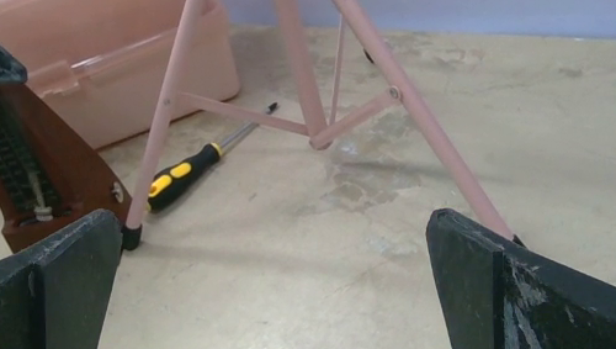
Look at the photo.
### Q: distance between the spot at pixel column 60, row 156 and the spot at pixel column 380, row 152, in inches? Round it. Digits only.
12

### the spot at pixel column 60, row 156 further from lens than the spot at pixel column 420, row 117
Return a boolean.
true

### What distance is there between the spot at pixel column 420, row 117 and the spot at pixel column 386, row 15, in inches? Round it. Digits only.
16

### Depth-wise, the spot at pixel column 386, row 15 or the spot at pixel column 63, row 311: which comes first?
spot at pixel column 63, row 311

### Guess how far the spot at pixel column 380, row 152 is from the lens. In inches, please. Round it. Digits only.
21

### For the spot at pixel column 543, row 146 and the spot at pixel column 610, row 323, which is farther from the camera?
spot at pixel column 543, row 146

